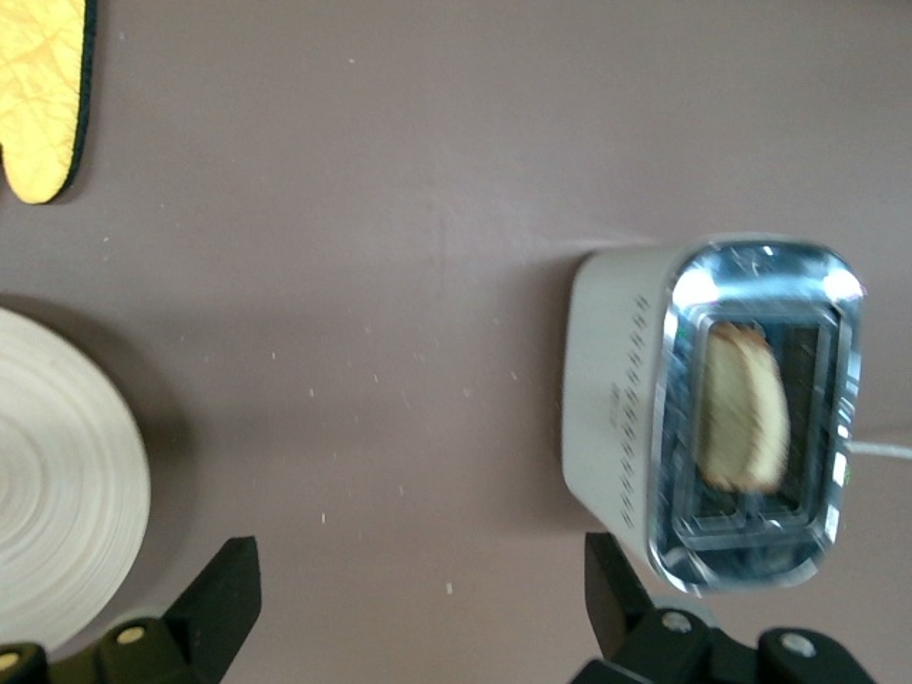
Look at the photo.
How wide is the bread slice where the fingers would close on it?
Roughly 2.1 inches
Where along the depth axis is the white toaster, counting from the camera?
Roughly 15.1 inches
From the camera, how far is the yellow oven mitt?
Roughly 15.9 inches
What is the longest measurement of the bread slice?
Roughly 4.1 inches
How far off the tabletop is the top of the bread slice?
Roughly 8.7 inches
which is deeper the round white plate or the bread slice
The round white plate
